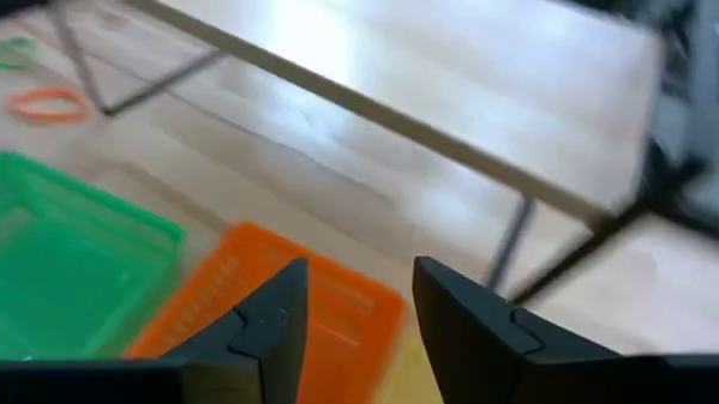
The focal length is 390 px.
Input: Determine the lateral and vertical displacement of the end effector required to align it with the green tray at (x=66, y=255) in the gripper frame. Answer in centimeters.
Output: left: 20.1, then down: 7.0
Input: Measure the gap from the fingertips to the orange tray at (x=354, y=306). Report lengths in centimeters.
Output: 12.8
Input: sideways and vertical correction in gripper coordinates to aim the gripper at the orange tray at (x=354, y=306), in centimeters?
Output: right: 0.2, then down: 7.7
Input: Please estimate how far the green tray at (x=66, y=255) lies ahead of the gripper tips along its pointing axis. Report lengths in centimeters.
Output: 15.2
